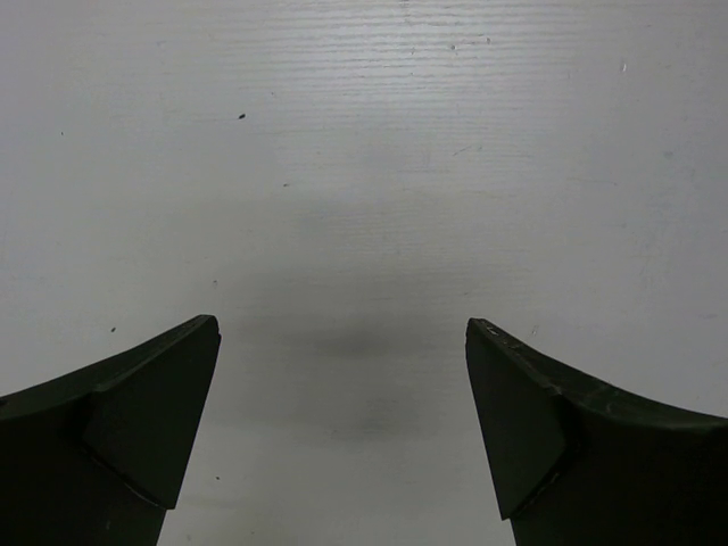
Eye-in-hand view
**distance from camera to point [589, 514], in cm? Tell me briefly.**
From the viewpoint of this photo, point [589, 514] is 7.3cm away.

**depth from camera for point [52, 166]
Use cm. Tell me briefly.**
Point [52, 166] has a depth from the camera of 25.8cm.

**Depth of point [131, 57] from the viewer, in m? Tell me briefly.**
In this image, the depth of point [131, 57] is roughly 0.242m.

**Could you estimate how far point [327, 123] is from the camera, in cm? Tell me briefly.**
From the viewpoint of this photo, point [327, 123] is 24.7cm away.

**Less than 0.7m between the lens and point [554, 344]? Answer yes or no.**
yes

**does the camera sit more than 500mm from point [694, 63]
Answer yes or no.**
no

